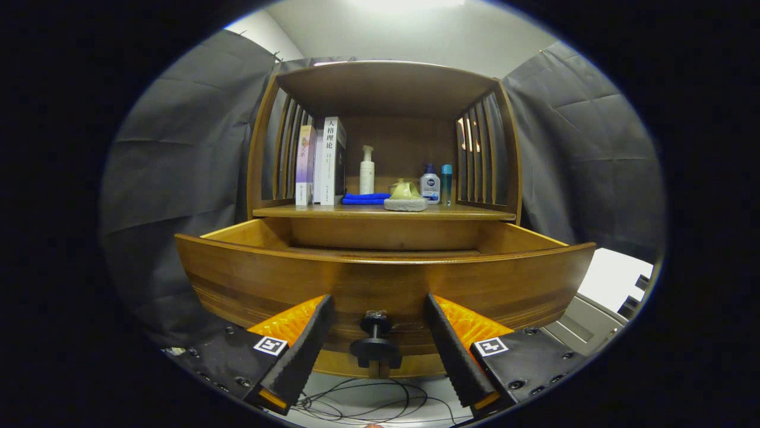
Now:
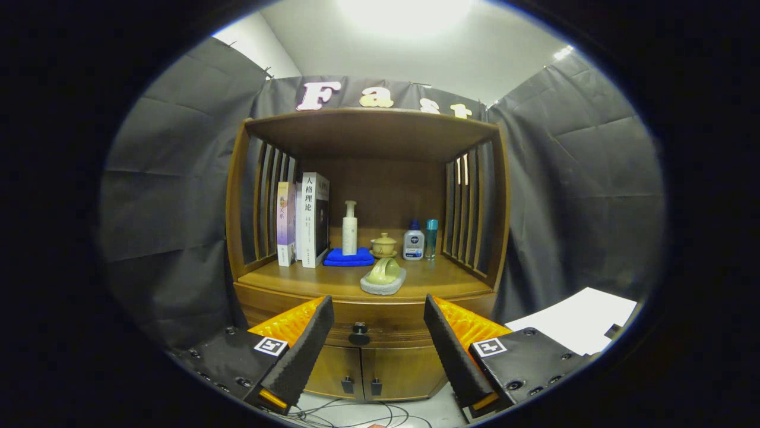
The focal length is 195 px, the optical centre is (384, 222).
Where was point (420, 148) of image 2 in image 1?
[431, 101]
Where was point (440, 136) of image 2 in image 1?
[447, 88]
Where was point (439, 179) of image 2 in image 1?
[450, 136]
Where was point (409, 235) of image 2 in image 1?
[425, 177]
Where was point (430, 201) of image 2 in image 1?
[442, 155]
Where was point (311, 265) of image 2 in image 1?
[329, 202]
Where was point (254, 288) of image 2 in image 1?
[272, 216]
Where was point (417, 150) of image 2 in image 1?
[428, 104]
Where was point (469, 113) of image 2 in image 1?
hidden
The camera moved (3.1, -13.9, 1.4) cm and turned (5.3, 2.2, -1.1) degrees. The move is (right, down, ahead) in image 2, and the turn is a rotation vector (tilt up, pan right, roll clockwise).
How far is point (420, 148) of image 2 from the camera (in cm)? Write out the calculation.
Match in image 1: (431, 101)
Lens distortion: too large to triangulate
Depth ≈ 50.7 cm
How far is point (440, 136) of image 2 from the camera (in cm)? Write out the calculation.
Match in image 1: (447, 88)
Lens distortion: too large to triangulate
Depth ≈ 40.5 cm
